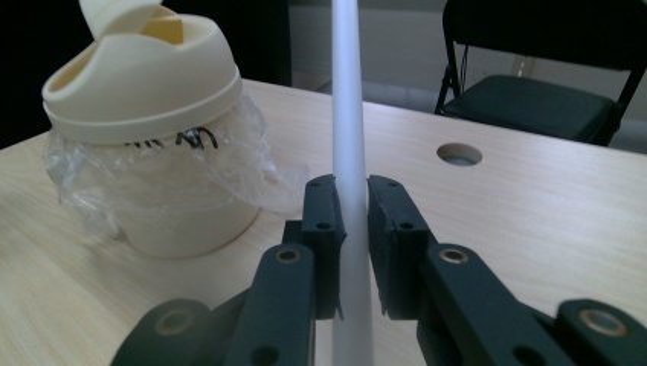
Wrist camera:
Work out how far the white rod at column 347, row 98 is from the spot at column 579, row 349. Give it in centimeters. 12.0
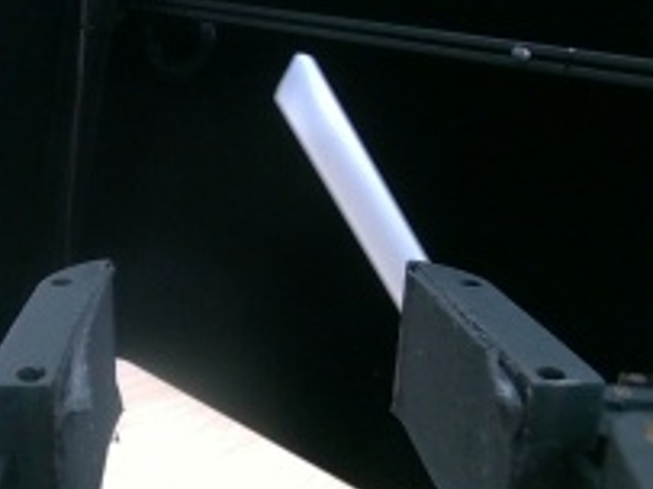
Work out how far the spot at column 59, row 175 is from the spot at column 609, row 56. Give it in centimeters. 107.4
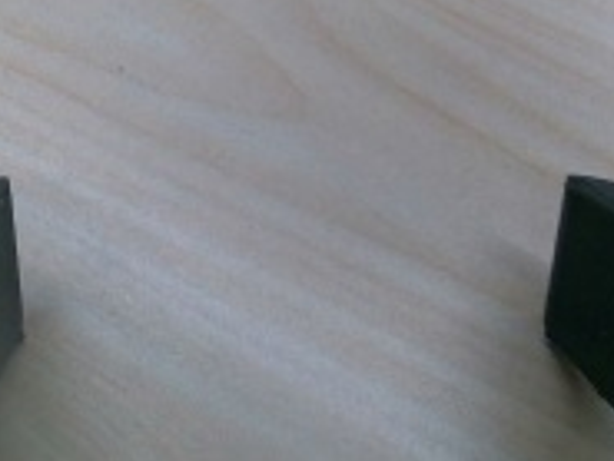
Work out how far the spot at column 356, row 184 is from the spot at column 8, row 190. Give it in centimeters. 5.6
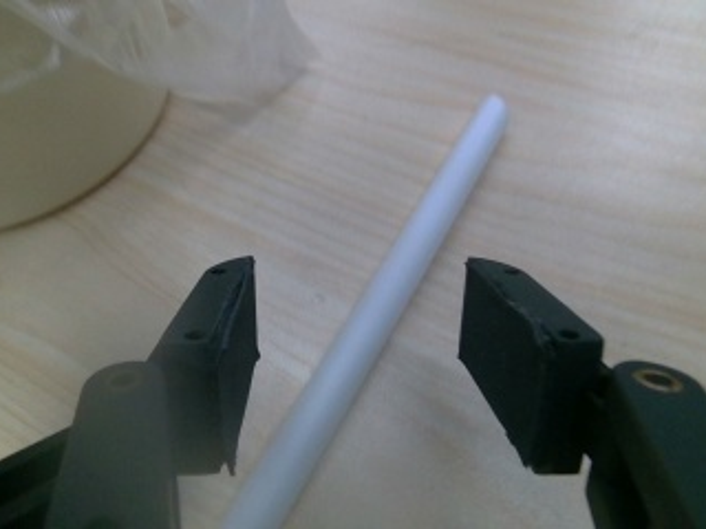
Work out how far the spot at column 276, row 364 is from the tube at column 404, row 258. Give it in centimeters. 4.9
